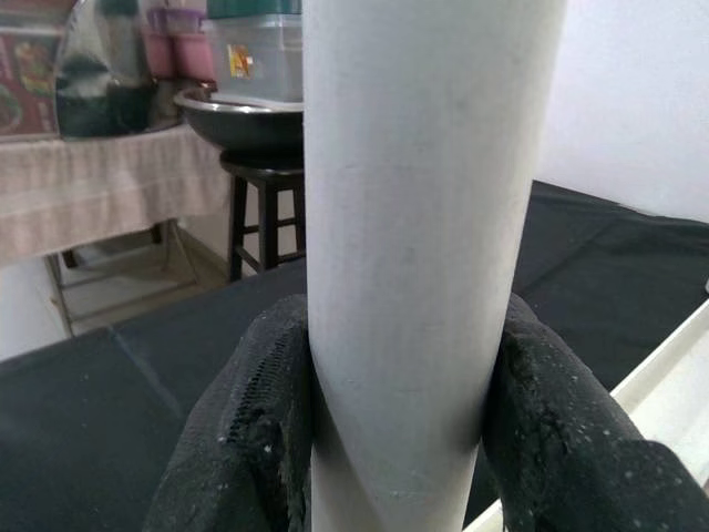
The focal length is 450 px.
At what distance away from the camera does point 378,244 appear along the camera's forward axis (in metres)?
0.058

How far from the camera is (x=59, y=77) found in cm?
62.5

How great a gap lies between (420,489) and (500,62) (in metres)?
0.066

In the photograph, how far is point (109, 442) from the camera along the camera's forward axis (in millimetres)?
265

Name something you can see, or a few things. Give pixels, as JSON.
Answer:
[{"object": "dark wooden stool", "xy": [261, 211]}]

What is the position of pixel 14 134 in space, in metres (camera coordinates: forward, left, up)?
(0.609, 0.467, 0.173)

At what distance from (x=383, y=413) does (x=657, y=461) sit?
35mm

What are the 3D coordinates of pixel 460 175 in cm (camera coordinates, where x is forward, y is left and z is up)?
(5.6, -1.3, 1.1)

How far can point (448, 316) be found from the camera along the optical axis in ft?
0.202

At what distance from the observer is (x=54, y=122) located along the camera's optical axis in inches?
25.26

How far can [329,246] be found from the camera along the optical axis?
0.062 metres

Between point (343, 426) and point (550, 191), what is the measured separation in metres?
0.618

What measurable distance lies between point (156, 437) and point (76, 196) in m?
0.573

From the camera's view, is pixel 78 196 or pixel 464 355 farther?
pixel 78 196

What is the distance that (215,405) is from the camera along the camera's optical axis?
0.065 m

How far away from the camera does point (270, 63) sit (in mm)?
818

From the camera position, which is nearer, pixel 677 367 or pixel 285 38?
pixel 677 367

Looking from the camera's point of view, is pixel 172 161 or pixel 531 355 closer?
pixel 531 355
